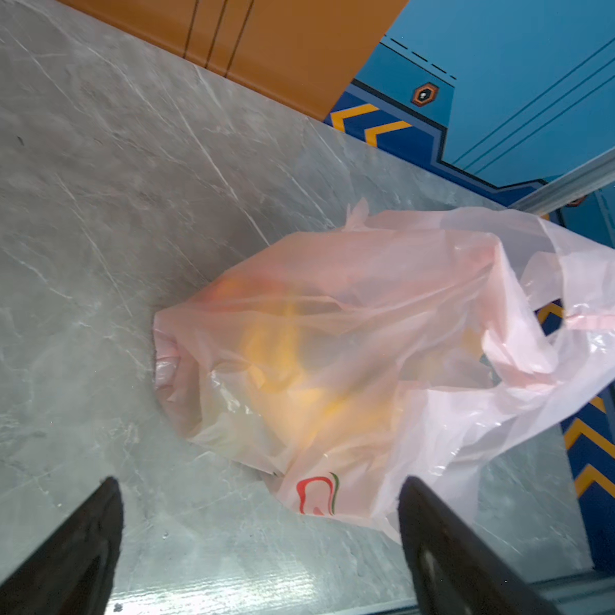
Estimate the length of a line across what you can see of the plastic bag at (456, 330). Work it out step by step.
True span ≈ 29.5 cm
Opposite edges: (240, 463), (599, 244)
Apparent span = sqrt((599 - 240)^2 + (463 - 244)^2) = 421 px
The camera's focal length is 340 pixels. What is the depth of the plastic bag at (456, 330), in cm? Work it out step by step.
Depth = focal length * true span / apparent span = 340 * 29.5 / 421 = 23.8 cm
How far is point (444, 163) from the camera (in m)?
0.772
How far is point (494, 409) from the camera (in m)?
0.173
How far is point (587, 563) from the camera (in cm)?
60.8
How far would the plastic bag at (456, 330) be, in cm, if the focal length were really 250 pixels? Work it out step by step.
Depth = focal length * true span / apparent span = 250 * 29.5 / 421 = 17.5 cm
